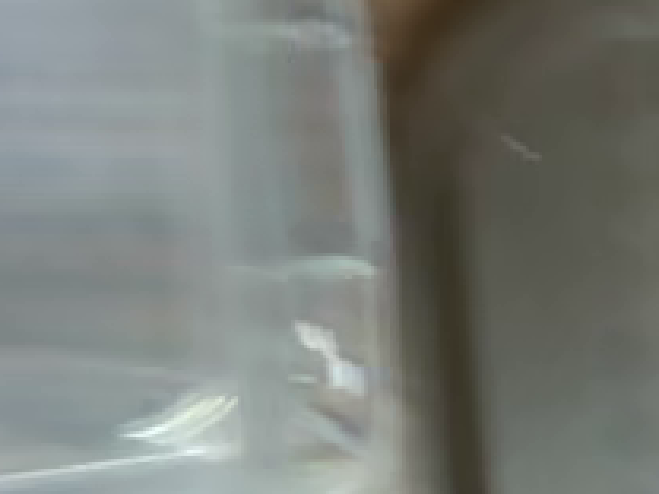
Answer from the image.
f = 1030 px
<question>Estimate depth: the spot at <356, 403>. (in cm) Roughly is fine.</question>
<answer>approximately 22 cm</answer>
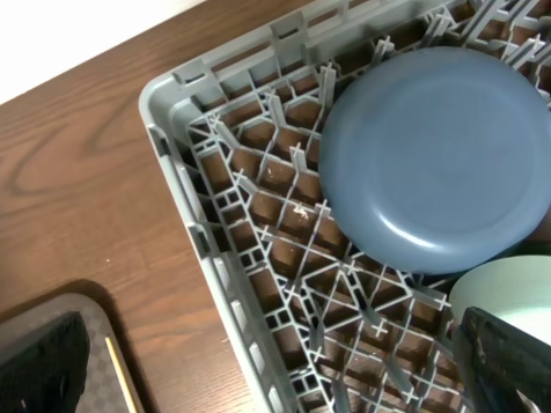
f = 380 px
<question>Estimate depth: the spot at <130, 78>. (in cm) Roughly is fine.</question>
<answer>approximately 44 cm</answer>
